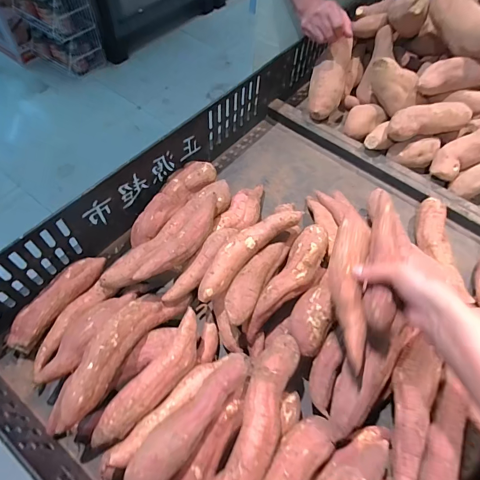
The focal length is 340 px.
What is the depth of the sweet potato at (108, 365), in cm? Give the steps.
Edge pixels: (186, 297), (60, 433)
Real size ≈ 26.3 cm
Size in the image = √((186 - 60)² + (433 - 297)²) = 185 px
Depth = focal length × real size / size in the image = 340 × 26.3 / 185 = 48.3 cm
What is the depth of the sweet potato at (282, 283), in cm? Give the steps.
Edge pixels: (323, 229), (250, 343)
Real size ≈ 21.7 cm
Size in the image = √((323 - 250)² + (343 - 229)²) = 135 px
Depth = focal length × real size / size in the image = 340 × 21.7 / 135 = 54.7 cm
